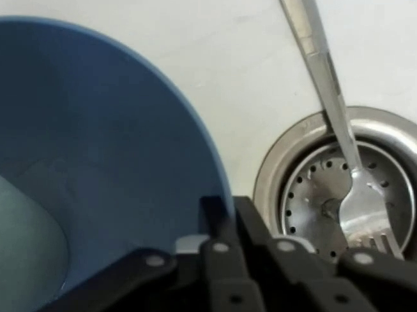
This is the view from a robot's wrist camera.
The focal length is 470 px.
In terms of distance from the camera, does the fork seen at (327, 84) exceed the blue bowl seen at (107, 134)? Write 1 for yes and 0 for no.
1
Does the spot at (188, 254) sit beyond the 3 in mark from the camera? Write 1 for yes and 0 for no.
1
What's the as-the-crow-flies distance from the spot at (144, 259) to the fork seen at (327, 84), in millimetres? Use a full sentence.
A string stretched from the spot at (144, 259) to the fork seen at (327, 84) would measure 184 mm.
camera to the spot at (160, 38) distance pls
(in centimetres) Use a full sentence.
Along the camera's viewing axis, the spot at (160, 38) is 26.2 cm out.
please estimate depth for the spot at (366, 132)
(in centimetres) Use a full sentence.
The range from the camera to the spot at (366, 132) is 27.0 cm.
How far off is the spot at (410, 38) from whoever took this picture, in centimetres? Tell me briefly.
The spot at (410, 38) sits 27.9 cm from the camera.
